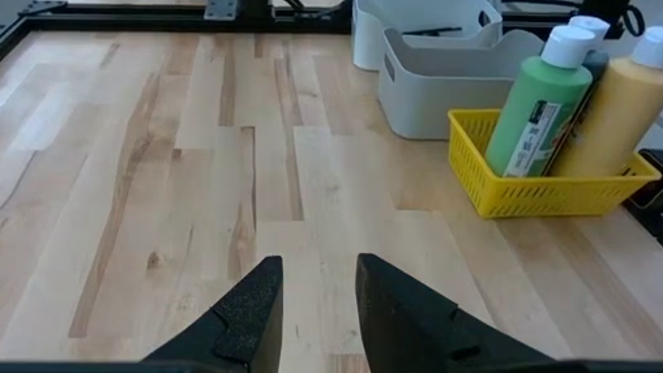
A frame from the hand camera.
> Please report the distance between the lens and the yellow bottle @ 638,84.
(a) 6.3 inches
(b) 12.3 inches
(b) 12.3 inches
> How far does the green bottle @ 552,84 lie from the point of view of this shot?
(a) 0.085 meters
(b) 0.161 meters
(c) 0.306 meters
(c) 0.306 meters
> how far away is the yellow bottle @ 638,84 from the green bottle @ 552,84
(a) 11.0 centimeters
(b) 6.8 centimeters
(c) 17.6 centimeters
(b) 6.8 centimeters
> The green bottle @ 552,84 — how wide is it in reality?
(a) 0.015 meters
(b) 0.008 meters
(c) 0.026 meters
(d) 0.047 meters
(d) 0.047 meters
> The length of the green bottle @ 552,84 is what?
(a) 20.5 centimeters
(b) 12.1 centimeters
(b) 12.1 centimeters
